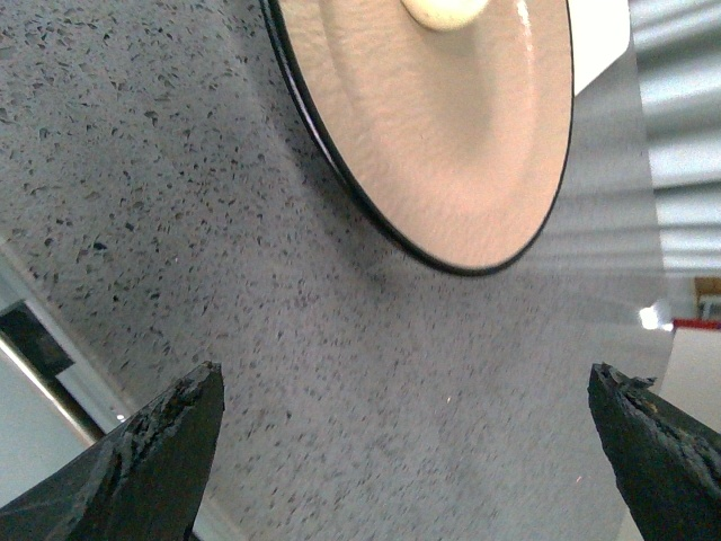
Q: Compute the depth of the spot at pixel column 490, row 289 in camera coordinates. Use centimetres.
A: 30.1 cm.
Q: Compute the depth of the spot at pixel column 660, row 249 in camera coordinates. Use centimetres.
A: 67.8 cm.
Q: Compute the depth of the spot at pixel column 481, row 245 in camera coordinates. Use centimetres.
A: 21.0 cm.
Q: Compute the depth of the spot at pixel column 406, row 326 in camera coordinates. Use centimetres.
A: 23.6 cm.
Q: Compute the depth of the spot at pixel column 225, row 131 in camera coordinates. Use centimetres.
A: 16.2 cm.
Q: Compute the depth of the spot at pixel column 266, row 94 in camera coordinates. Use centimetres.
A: 17.4 cm.
